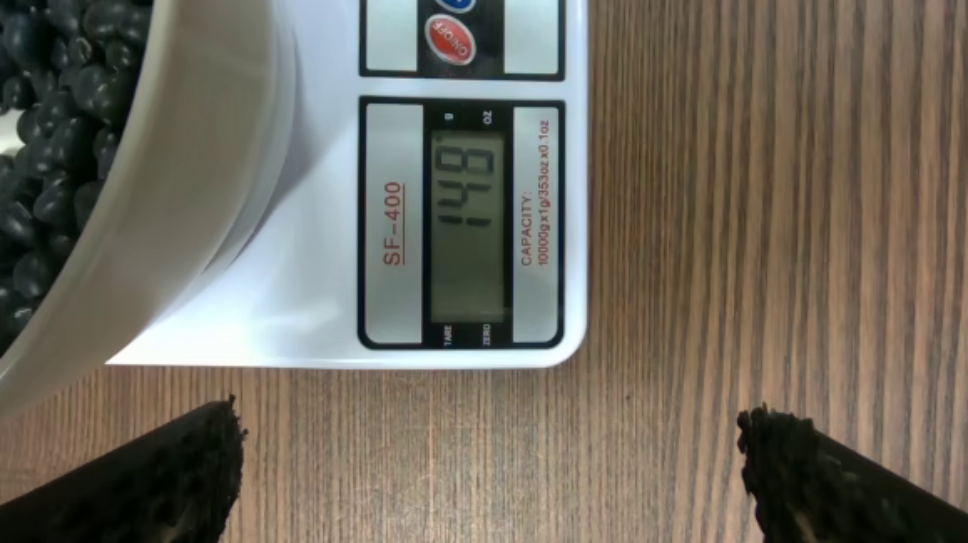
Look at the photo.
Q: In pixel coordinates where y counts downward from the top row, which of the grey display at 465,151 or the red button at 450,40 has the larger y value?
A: the grey display
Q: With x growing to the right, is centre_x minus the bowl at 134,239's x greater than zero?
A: yes
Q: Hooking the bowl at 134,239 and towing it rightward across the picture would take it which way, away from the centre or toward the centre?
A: toward the centre
